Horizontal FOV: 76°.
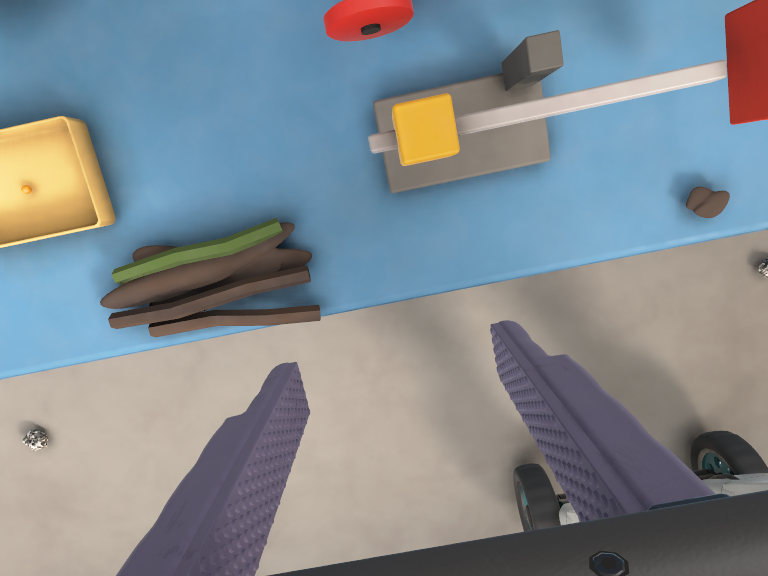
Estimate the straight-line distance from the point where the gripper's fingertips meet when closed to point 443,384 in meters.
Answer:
0.891

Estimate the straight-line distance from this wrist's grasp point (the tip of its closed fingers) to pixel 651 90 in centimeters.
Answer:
38.5

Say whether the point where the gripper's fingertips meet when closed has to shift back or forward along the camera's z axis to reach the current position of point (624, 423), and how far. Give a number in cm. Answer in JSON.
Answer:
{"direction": "back", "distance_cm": 9.4}

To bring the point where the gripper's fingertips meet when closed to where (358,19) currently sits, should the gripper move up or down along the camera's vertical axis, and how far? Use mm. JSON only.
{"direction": "up", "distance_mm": 231}

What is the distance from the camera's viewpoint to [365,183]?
56.8 centimetres

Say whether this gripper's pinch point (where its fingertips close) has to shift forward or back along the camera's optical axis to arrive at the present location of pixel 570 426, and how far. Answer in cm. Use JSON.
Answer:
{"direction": "back", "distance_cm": 9.0}

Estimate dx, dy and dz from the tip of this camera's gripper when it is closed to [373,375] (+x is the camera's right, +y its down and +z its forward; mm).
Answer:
(-29, 156, 861)

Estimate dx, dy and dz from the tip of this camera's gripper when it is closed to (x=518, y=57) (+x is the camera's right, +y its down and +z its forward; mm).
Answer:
(118, -246, 248)

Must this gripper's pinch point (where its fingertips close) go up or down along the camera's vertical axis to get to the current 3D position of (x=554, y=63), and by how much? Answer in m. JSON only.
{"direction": "up", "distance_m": 0.229}

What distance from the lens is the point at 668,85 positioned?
17.02 inches

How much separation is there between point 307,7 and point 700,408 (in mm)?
1105

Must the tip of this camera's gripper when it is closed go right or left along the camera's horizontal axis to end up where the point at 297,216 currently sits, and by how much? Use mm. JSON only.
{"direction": "left", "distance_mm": 107}

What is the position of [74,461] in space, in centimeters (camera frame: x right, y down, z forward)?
(-70.3, 39.4, 111.7)

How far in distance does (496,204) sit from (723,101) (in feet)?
0.888

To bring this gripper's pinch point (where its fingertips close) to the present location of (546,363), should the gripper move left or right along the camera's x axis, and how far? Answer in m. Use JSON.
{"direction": "right", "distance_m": 0.044}

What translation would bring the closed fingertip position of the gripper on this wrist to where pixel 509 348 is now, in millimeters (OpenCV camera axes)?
(38, -13, -35)

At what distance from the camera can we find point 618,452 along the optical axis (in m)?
0.101

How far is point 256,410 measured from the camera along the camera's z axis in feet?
0.528

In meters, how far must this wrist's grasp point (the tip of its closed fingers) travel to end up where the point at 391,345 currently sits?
0.851

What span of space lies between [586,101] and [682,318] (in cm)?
78.1
